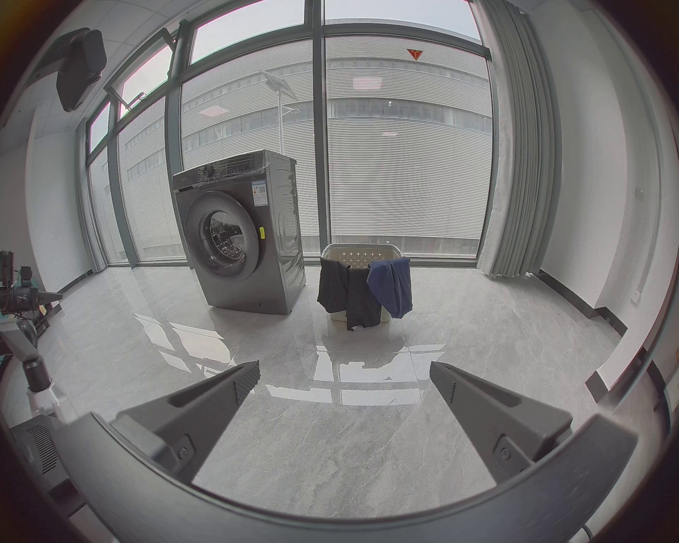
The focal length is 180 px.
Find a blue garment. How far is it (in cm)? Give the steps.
Position in the image: (391, 285)
Opposite edges: (387, 259), (391, 315)
Span in the image = √((391 - 387)² + (315 - 259)²) = 56 px
Real span ≈ 24.7 cm
Depth = focal length · real span / span in the image = 180 · 24.7 / 56 = 79.4 cm
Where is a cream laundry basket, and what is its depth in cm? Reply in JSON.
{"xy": [357, 252], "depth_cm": 102.6}
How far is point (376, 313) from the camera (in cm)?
84.3
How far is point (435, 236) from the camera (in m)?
1.53
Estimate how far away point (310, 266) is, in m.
1.63
